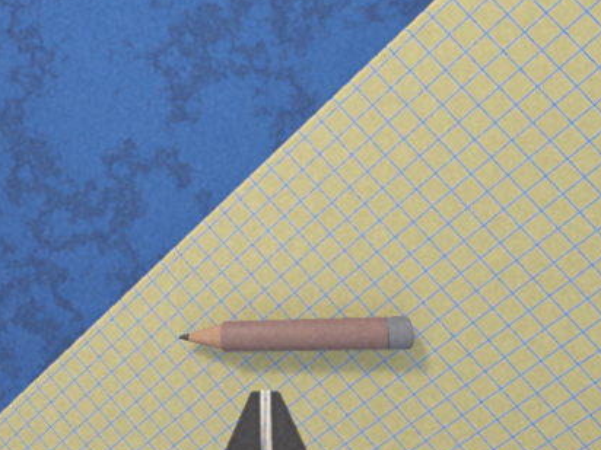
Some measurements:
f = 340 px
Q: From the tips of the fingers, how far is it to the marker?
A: 3 in away.
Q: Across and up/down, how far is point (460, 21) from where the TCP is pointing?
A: 4 in right and 6 in up, roughly.
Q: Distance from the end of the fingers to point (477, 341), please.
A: It's 6 in.
